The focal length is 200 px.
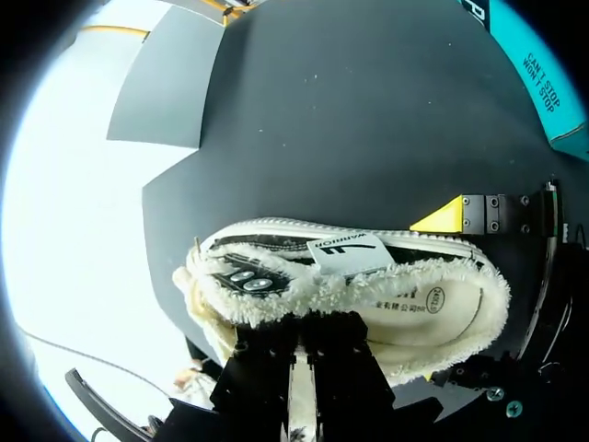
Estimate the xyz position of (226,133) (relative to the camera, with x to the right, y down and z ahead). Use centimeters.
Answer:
(-8.6, -10.9, 19.9)

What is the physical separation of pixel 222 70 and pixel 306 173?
0.23m

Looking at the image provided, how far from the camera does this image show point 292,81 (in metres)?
0.15

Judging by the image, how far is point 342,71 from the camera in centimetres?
12.3

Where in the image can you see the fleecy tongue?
[276,299]

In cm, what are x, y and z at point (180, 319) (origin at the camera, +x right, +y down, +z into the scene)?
(-27.2, 21.2, 34.6)

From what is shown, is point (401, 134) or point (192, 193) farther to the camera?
point (192, 193)

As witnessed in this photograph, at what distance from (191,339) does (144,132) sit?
1.359 feet

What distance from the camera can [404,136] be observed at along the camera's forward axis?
110 mm

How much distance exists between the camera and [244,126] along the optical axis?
18.4cm

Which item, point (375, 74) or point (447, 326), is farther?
point (375, 74)

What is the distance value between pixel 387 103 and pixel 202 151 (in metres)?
0.23

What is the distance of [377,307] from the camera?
10.9cm

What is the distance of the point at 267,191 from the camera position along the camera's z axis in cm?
17.5

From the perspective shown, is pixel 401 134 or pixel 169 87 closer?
pixel 401 134

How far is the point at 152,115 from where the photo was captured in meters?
0.16

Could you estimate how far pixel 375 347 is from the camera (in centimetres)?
10.1

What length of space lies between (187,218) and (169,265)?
5.85 inches
